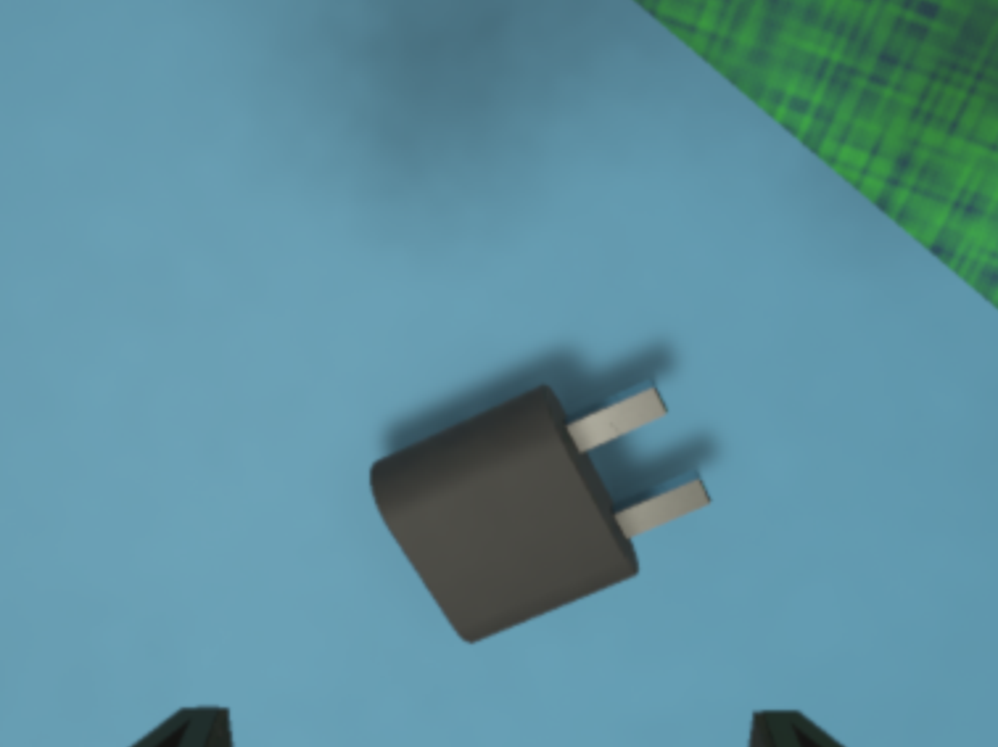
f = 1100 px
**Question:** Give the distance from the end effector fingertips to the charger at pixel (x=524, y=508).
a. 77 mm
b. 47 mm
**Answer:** a

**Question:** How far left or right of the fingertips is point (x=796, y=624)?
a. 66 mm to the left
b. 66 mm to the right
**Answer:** b

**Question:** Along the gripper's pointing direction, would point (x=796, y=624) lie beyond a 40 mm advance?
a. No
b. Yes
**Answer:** b

